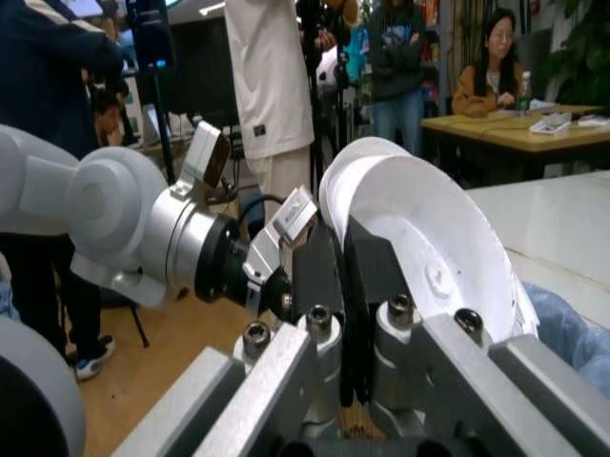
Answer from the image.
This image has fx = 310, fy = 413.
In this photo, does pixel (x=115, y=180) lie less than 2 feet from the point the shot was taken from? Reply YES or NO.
YES
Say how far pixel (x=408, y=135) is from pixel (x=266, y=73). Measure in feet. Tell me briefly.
Approximately 5.5 feet.
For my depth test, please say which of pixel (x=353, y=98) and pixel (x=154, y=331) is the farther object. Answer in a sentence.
It's pixel (x=353, y=98).
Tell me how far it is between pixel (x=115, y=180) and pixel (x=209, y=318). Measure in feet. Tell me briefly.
Approximately 5.4 feet.
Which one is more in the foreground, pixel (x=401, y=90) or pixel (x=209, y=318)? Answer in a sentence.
That's pixel (x=209, y=318).
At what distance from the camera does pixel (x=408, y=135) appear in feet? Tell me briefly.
8.0 feet.
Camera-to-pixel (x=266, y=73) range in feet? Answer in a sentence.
It's about 3.5 feet away.
